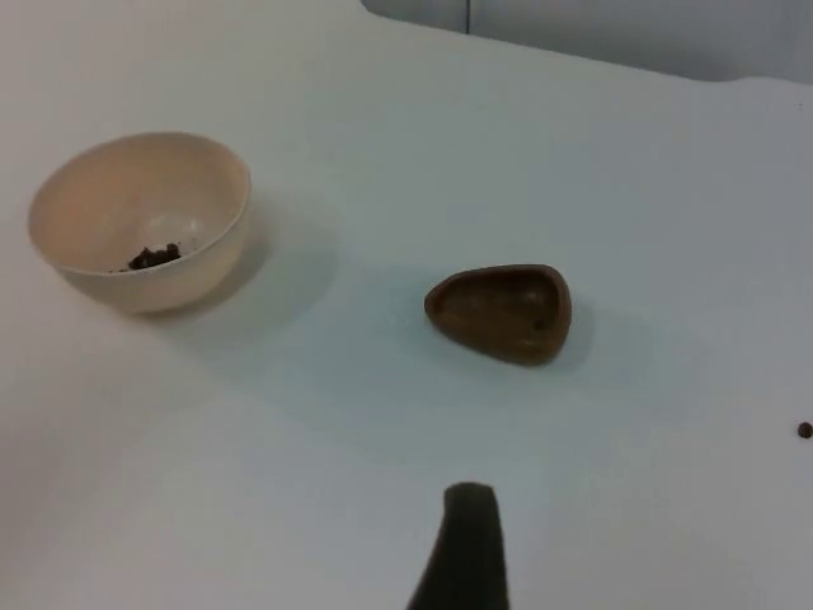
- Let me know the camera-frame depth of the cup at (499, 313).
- around 51.4 cm
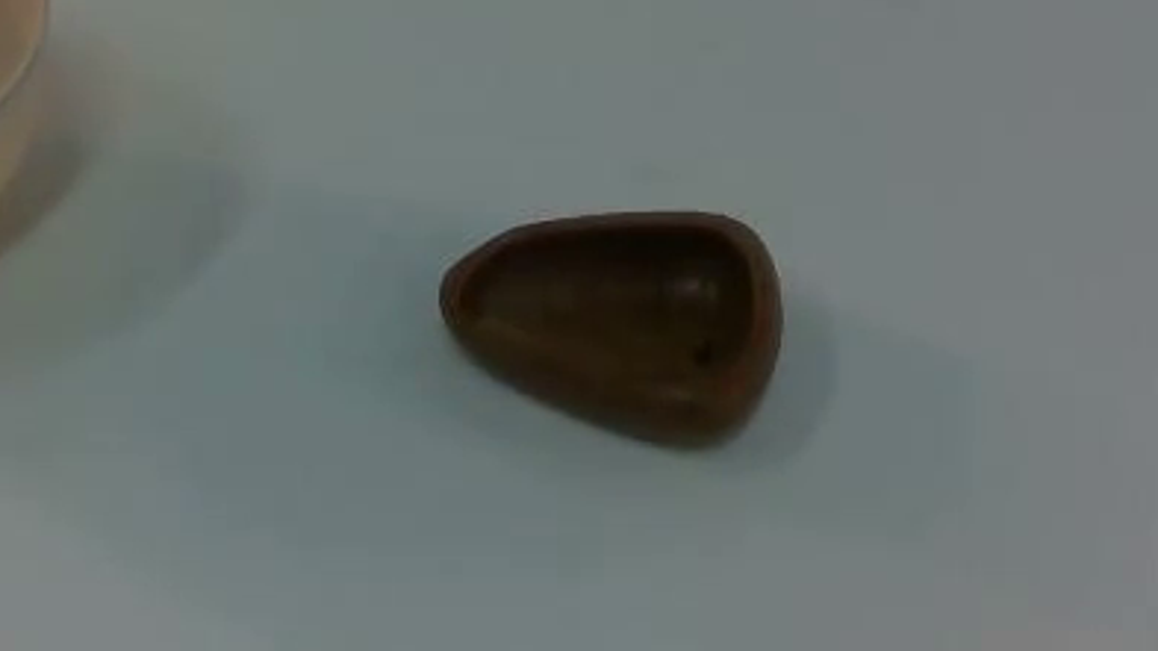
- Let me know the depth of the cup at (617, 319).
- around 51.5 cm
